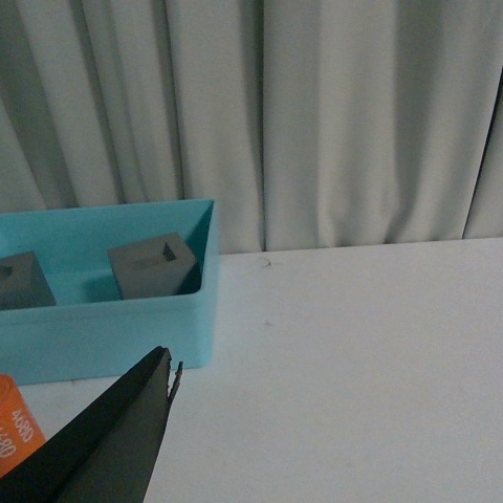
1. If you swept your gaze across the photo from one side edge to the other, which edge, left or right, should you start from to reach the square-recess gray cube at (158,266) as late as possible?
right
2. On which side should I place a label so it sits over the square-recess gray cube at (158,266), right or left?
left
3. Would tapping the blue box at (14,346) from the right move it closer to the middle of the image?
no
